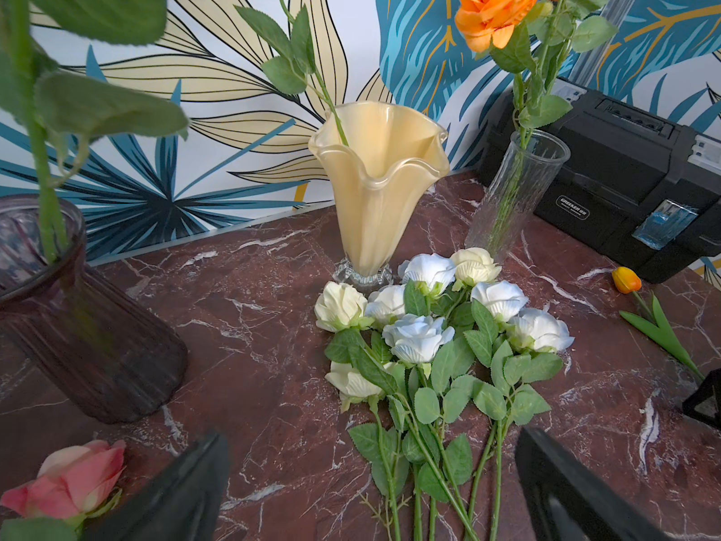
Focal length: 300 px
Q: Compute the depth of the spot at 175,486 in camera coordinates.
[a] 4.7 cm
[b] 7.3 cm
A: b
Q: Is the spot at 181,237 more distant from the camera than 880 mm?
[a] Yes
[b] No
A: b
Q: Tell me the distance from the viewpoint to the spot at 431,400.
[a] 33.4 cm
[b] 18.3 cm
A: a
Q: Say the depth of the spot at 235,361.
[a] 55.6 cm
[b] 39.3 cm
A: b
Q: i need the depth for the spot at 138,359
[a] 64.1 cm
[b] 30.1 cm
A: b
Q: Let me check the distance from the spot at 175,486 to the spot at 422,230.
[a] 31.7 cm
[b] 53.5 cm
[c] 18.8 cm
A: b
